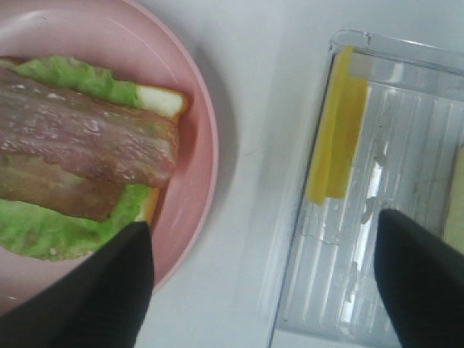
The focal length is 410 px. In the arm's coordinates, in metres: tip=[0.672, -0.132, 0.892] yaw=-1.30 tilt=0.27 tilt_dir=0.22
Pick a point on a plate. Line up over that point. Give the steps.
Plate: pixel (42, 16)
Where the gripper would land: (247, 163)
Gap right in the image ≈ -0.129 m
Gap up in the image ≈ 0.093 m
Image right, in the arm's axes = (cos(yaw), sin(yaw)) = (cos(-1.30), sin(-1.30)) = (0.267, -0.964)
Image up, in the arm's axes = (-sin(yaw), cos(yaw)) = (0.964, 0.267)
Move = gap right · image right + gap up · image up = -0.129 · (0.267, -0.964) + 0.093 · (0.964, 0.267) = (0.055, 0.149) m
Goal = tip + move = (0.672, -0.132) + (0.055, 0.149) = (0.727, 0.017) m
Distance to move = √(0.055² + 0.149²) = 0.159 m
Lined up already (within 0.02 m)? 0.159 ≥ 0.02, so no
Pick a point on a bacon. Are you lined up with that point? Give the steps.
Bacon: pixel (103, 140)
Where the gripper would land: (247, 163)
Gap right in the image ≈ -0.083 m
Gap up in the image ≈ 0.018 m
Image right, in the arm's axes = (cos(yaw), sin(yaw)) = (cos(-1.30), sin(-1.30)) = (0.267, -0.964)
Image up, in the arm's axes = (-sin(yaw), cos(yaw)) = (0.964, 0.267)
Move = gap right · image right + gap up · image up = -0.083 · (0.267, -0.964) + 0.018 · (0.964, 0.267) = (-0.005, 0.085) m
Goal = tip + move = (0.672, -0.132) + (-0.005, 0.085) = (0.667, -0.047) m
Distance to move = √((-0.005)² + 0.085²) = 0.085 m
Lined up (within 0.02 m)? 0.085 ≥ 0.02, so no
